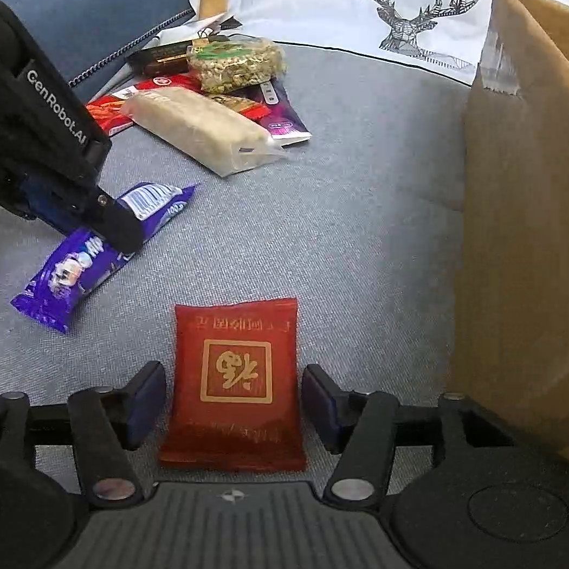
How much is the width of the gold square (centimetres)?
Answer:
~2.5 centimeters
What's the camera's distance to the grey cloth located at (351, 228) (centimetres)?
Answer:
~22.5 centimeters
